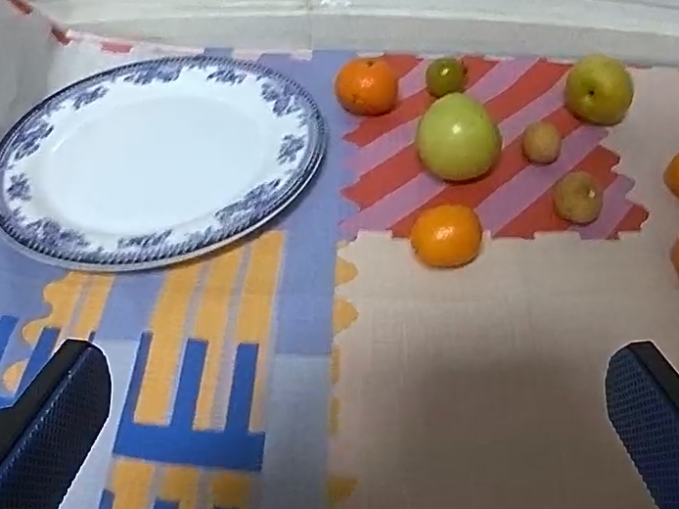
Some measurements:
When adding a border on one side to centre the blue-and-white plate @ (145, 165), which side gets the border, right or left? Left
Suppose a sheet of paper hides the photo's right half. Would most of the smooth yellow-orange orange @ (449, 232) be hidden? Yes
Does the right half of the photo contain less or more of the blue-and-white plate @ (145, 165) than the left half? Less
